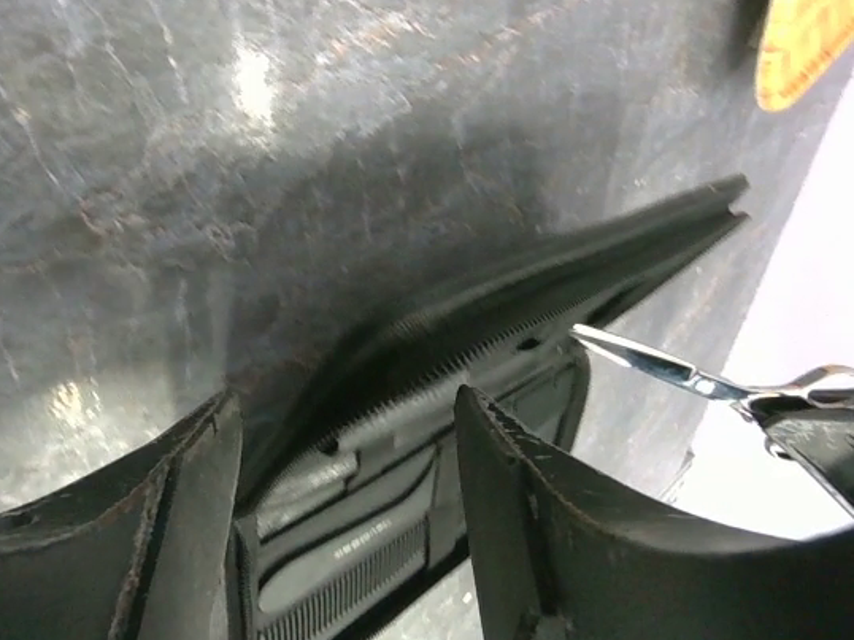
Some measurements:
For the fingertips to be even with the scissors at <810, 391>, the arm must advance 77 mm.
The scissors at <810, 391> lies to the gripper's right.
